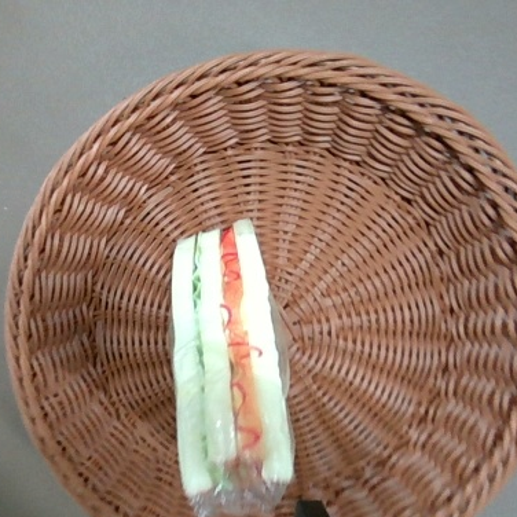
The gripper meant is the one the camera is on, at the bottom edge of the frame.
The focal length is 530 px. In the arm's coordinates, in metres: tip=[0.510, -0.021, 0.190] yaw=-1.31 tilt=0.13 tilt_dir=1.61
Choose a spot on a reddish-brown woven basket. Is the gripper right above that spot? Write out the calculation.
Reddish-brown woven basket: pixel (404, 244)
Going straight down, the gripper lands at: (174, 431)
Gap right in the image ≈ 0.124 m
Gap up in the image ≈ 0.084 m
Image right, in the arm's axes = (cos(yaw), sin(yaw)) = (cos(-1.31), sin(-1.31)) = (0.258, -0.966)
Image up, in the arm's axes = (-sin(yaw), cos(yaw)) = (0.966, 0.258)
Move = gap right * image right + gap up * image up = 0.124 * (0.258, -0.966) + 0.084 * (0.966, 0.258) = (0.113, -0.098) m
Target = tip + move = (0.510, -0.021) + (0.113, -0.098) = (0.623, -0.119) m
Distance to move = sqrt(0.113^2 + (-0.098)^2) = 0.150 m
Lined up (within 0.02 m)? 0.150 >= 0.02, so no
